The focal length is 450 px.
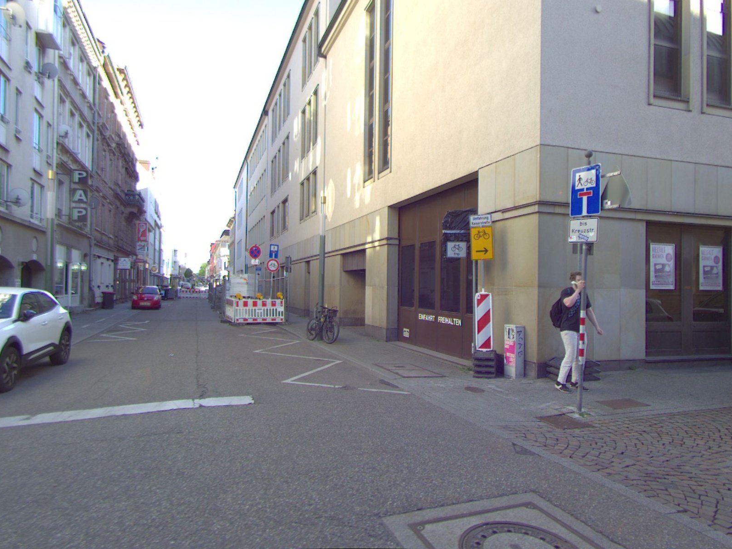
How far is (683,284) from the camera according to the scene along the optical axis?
920 cm

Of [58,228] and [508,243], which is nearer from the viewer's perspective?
[508,243]

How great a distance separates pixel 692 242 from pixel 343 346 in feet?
26.7

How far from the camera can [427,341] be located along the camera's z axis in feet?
41.1

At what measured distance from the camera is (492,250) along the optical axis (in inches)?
349

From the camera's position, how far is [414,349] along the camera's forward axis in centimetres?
1171

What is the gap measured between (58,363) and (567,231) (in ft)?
32.0

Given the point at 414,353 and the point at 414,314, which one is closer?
the point at 414,353

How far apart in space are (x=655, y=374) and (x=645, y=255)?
7.61 ft

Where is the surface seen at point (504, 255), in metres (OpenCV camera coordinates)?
(2.68, -0.35, 8.73)

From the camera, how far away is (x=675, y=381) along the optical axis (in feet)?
24.7

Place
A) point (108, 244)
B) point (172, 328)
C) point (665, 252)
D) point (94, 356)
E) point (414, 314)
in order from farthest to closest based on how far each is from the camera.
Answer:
point (108, 244), point (172, 328), point (414, 314), point (94, 356), point (665, 252)

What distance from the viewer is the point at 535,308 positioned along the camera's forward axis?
798cm

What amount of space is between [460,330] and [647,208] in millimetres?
4603

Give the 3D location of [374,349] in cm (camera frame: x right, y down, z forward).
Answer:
(21, 188, 1175)

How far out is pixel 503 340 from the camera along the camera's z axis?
842cm

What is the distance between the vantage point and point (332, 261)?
19.5 meters

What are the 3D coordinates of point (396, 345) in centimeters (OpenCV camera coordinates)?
(85, 192, 1267)

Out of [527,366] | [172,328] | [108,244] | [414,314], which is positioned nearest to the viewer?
[527,366]

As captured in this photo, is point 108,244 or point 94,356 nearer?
point 94,356

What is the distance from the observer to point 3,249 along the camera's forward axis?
14594 millimetres

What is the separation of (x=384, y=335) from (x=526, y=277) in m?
6.73

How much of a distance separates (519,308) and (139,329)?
43.8ft
